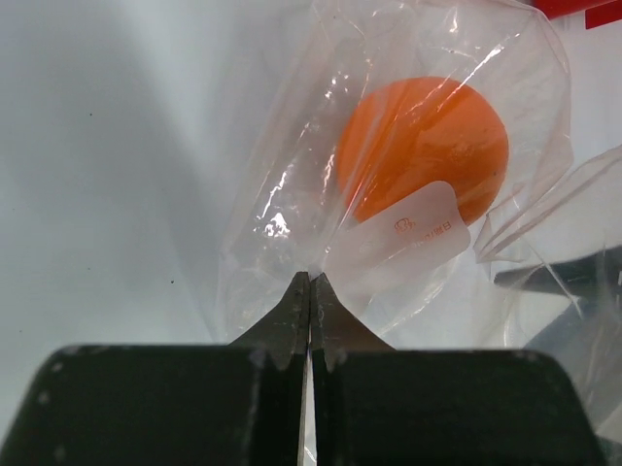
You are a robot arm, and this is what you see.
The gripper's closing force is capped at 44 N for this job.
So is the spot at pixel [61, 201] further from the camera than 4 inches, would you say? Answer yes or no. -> Yes.
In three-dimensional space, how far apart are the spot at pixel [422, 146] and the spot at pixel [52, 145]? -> Roughly 6.2 inches in a straight line.
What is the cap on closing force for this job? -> The closing force is capped at 44 N.
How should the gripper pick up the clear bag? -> Pinch a loose fold of the plastic gently and lift slowly so that it doesn't tear or slip.
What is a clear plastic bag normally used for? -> It is normally used to hold, carry or protect things while keeping them visible.
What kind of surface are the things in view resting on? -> They are resting on a plain, pale surface with a few small dark specks.
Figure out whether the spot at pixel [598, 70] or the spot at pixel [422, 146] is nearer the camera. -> The spot at pixel [422, 146] is closer to the camera.
